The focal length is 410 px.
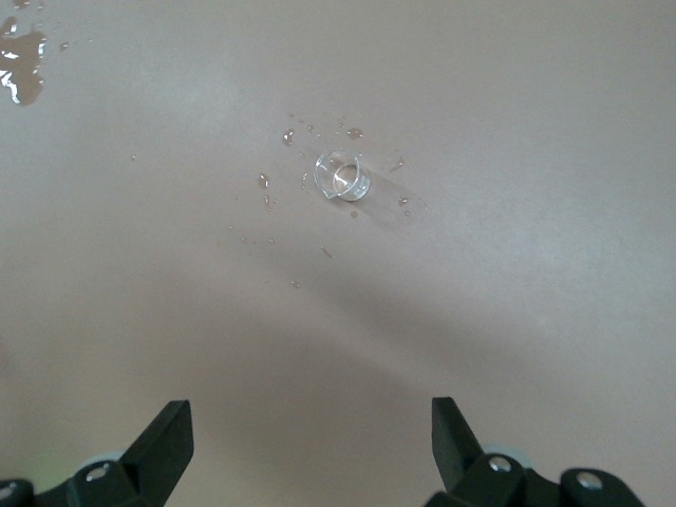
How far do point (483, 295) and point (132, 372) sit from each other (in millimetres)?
491

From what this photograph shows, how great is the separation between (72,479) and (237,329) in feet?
1.437

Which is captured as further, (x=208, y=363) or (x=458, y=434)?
(x=208, y=363)

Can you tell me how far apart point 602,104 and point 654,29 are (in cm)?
8.0

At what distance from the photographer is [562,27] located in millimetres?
418

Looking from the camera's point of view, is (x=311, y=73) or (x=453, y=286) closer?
(x=453, y=286)

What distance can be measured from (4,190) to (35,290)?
180 mm

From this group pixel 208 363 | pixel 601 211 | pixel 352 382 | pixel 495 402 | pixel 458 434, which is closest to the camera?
pixel 458 434

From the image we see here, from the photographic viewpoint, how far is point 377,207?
47.6cm

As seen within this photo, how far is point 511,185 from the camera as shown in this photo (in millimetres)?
432

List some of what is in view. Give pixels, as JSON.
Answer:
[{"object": "clear cup", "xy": [343, 175]}]

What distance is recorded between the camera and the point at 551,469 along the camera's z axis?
417 millimetres

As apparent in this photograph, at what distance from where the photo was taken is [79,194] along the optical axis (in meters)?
0.619

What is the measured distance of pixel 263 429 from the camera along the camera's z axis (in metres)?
0.518

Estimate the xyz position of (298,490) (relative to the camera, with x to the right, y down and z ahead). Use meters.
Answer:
(-0.052, 0.291, 0.502)

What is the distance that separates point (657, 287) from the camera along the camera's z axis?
1.281ft

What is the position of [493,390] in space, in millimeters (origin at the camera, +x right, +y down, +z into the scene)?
(164, 145, 435)

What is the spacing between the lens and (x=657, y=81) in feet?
1.287
